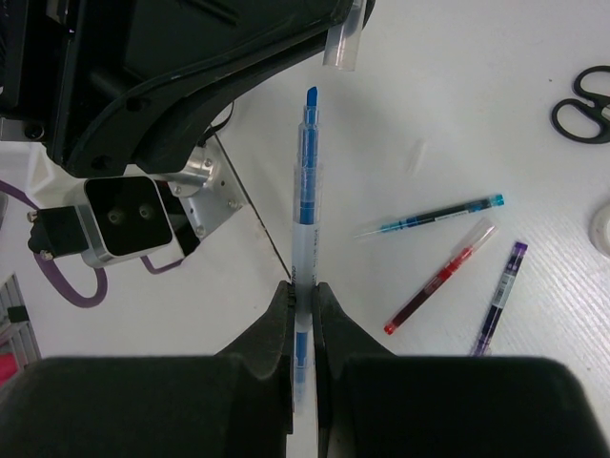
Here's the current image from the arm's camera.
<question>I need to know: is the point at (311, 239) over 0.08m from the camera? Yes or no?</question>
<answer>Yes</answer>
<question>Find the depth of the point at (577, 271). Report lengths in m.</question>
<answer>0.298m</answer>
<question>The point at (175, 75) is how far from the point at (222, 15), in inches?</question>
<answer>1.0in</answer>
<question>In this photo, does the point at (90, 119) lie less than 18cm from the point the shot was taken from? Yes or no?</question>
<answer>Yes</answer>
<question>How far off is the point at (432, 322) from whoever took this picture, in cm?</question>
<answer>34.9cm</answer>
